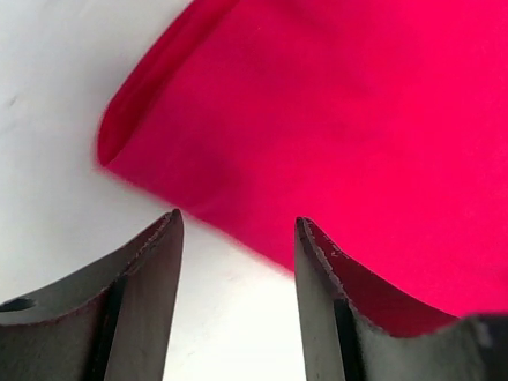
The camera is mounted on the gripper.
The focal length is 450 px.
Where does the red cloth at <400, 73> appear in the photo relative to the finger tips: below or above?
above
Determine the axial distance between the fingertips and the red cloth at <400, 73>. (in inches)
4.8 inches
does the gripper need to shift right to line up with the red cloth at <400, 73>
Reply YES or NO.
YES
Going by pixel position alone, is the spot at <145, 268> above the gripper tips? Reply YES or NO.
NO
